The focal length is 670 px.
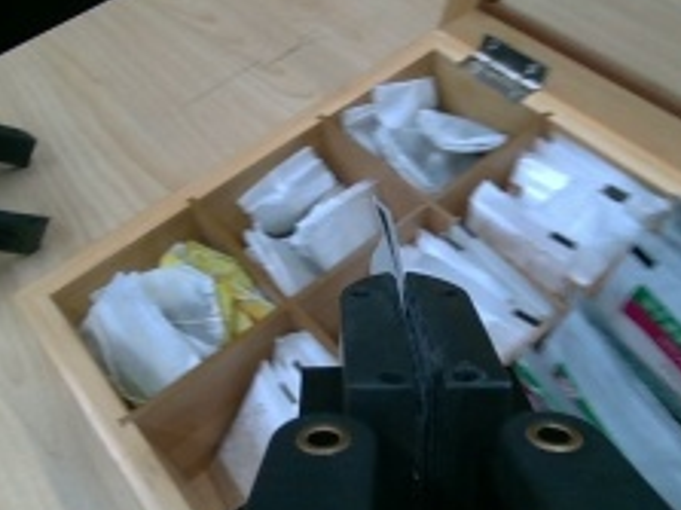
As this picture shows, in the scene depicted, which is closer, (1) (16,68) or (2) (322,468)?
(2) (322,468)

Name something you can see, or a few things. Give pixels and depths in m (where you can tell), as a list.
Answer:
- thin tea packet (392, 255)
- box (96, 358): 0.256 m

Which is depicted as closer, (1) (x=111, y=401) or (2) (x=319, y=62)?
(1) (x=111, y=401)

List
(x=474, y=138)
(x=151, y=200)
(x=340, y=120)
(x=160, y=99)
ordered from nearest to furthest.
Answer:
(x=474, y=138) → (x=340, y=120) → (x=151, y=200) → (x=160, y=99)

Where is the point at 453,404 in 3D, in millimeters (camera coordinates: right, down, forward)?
(13, 17, 76)

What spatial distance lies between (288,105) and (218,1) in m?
0.14

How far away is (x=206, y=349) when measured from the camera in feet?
0.82

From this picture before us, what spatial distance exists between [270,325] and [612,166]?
0.15m

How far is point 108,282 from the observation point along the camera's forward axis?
0.877 feet

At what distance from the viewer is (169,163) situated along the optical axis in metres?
0.40

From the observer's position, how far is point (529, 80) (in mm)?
297

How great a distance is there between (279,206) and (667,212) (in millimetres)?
153

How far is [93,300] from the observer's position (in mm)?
266

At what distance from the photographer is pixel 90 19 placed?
1.656 feet

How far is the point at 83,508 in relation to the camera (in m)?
0.28

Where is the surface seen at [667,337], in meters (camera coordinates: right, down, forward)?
(0.107, 0.027, 0.214)

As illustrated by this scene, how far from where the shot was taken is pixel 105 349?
0.832 feet
